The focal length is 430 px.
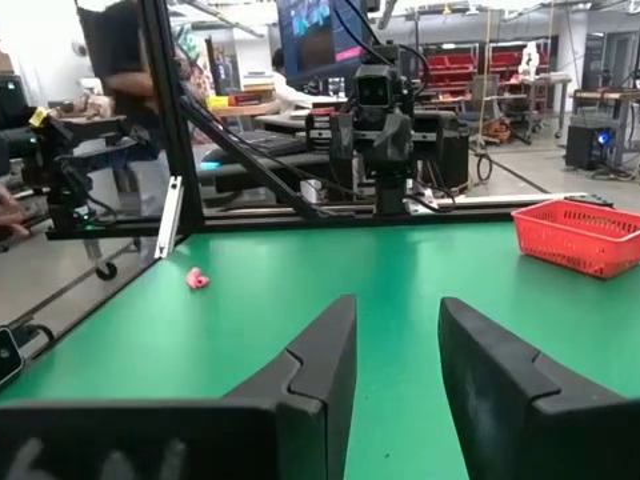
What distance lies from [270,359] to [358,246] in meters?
0.337

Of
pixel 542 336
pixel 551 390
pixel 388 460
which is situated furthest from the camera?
pixel 542 336

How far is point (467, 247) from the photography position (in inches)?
27.65

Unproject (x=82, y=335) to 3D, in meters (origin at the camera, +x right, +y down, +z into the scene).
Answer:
(-0.292, 0.118, 0.553)

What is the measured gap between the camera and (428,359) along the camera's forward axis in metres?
0.434

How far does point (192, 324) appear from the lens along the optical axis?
55.1cm

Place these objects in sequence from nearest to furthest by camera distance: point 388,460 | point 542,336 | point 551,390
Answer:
point 551,390 < point 388,460 < point 542,336

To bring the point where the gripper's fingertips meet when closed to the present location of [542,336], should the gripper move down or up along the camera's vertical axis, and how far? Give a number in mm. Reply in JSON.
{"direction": "down", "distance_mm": 86}

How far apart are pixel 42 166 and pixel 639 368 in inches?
37.81

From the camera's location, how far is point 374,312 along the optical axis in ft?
1.754

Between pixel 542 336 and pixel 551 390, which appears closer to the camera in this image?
pixel 551 390

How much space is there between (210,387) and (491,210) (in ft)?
2.109

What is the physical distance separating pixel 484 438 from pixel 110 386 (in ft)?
1.483

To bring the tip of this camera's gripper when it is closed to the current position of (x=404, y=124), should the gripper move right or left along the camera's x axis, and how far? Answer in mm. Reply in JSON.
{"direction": "right", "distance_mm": 92}

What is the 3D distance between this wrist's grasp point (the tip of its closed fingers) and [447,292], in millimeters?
484

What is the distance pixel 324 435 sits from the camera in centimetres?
6.4

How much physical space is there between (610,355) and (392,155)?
33.9 centimetres

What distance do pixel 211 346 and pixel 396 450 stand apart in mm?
253

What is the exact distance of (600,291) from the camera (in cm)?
52.5

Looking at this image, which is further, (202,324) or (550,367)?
(202,324)

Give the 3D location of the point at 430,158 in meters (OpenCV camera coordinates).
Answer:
(0.156, -0.116, 0.601)

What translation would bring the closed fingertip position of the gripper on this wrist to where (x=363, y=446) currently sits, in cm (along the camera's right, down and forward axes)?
(1.4, 14.2, 22.6)

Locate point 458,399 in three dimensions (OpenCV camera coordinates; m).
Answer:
(0.028, 0.032, 0.085)

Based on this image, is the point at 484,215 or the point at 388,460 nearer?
the point at 388,460

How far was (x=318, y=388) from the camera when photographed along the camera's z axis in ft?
0.205

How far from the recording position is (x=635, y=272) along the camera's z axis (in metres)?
0.562

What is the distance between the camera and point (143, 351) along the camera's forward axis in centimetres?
50.1
